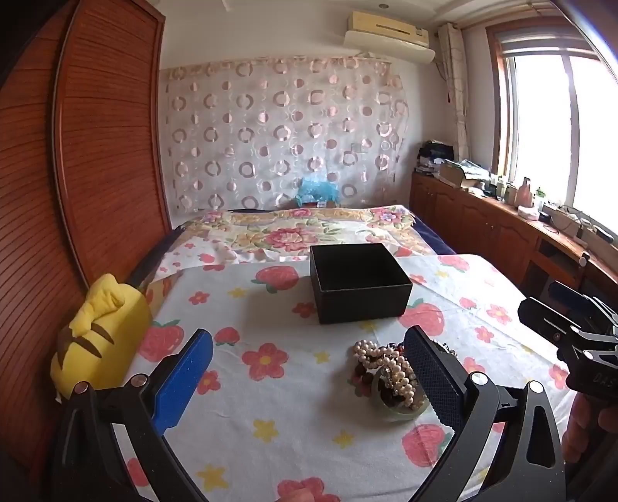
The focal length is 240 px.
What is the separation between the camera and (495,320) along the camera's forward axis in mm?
296

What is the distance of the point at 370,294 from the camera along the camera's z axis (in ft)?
0.975

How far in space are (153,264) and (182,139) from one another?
1535 mm

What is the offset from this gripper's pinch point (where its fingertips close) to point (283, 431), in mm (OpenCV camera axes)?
(-24, 127, 56)

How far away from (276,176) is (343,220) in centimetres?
96.2

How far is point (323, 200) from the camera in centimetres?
203.0

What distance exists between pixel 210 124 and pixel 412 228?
1.854 meters

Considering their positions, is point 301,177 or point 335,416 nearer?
point 335,416

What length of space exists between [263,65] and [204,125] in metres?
0.754

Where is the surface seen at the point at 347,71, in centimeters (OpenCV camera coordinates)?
(35.1, -172.7, 160.7)

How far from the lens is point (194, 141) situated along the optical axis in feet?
5.823

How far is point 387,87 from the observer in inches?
66.38

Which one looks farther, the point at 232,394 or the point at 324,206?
the point at 324,206

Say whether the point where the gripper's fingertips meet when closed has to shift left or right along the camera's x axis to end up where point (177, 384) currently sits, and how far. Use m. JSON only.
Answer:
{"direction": "left", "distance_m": 0.048}

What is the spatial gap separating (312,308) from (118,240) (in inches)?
35.35

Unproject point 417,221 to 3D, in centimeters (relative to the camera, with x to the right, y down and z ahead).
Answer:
(69.7, -26.3, 139.7)

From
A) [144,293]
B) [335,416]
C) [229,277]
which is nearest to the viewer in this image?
[335,416]

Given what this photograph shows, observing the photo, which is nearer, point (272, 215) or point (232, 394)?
point (232, 394)

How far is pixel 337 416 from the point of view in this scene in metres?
0.201

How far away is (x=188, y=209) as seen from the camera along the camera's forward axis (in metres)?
2.075

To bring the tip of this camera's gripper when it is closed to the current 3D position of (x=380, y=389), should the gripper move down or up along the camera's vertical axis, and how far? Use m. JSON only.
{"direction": "down", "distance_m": 0.094}

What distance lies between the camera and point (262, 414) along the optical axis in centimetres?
20.2

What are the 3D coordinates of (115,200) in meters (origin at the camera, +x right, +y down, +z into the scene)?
(-0.792, -0.257, 0.708)

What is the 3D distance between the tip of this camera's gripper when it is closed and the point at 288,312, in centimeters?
21.3

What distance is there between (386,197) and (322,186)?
66.0 cm

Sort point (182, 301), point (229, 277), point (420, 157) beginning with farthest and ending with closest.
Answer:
point (420, 157) > point (229, 277) > point (182, 301)

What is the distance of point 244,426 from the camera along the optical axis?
0.188 meters
